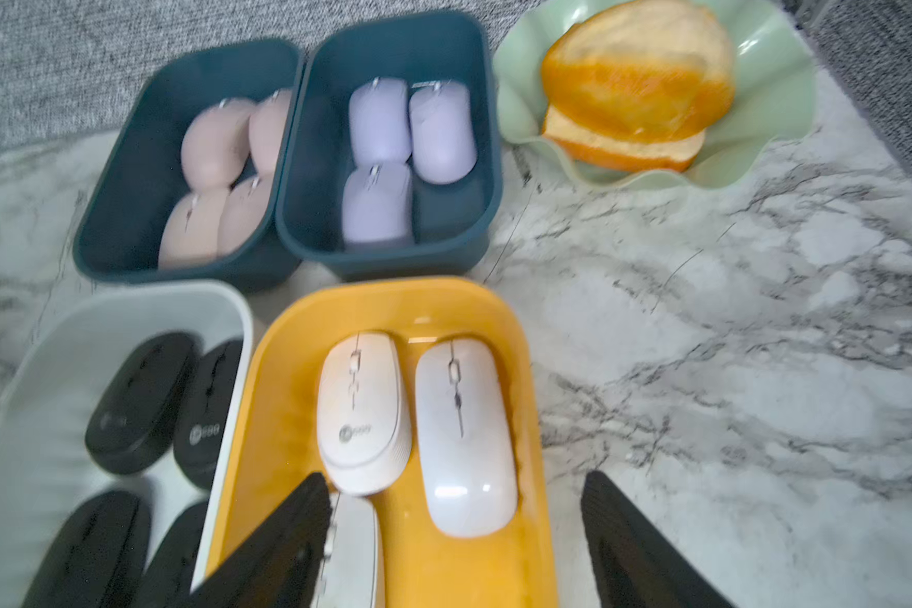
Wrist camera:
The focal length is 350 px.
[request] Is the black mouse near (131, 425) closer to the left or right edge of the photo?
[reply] left
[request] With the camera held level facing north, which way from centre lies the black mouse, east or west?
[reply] west
